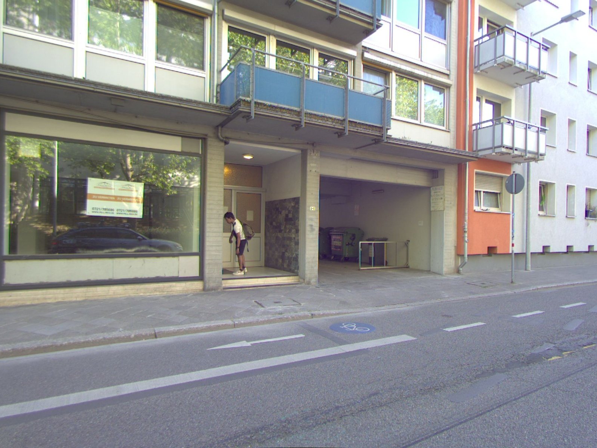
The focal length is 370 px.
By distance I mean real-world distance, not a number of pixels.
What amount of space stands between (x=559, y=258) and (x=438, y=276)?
27.6 feet

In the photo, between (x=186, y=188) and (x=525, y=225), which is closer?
(x=186, y=188)

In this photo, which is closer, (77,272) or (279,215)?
(77,272)

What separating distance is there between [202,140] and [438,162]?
769 centimetres

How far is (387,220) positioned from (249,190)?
19.7 ft

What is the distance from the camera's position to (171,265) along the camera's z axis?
7.97m

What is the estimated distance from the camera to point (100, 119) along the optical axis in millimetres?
7338

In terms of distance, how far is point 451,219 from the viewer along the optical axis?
12252 millimetres

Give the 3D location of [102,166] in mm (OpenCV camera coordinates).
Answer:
(-6807, -1918, 12931)

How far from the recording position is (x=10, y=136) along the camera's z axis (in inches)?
271

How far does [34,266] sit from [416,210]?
11.2 metres

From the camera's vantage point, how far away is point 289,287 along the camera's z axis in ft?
28.2

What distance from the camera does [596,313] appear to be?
22.4 ft

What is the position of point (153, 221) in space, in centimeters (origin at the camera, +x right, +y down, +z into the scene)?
(-577, -9, 1476)

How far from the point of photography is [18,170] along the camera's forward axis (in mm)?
10790

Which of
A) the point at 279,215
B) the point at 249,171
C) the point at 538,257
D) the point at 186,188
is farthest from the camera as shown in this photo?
the point at 538,257

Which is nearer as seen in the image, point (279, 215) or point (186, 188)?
point (186, 188)

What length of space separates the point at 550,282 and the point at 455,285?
3475 millimetres

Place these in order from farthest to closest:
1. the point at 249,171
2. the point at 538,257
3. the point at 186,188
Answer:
1. the point at 538,257
2. the point at 249,171
3. the point at 186,188

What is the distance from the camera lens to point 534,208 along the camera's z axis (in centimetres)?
1444

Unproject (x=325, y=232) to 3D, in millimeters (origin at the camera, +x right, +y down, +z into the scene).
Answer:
(1248, 365, 16579)

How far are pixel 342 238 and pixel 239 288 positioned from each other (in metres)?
7.48

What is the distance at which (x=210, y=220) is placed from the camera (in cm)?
823
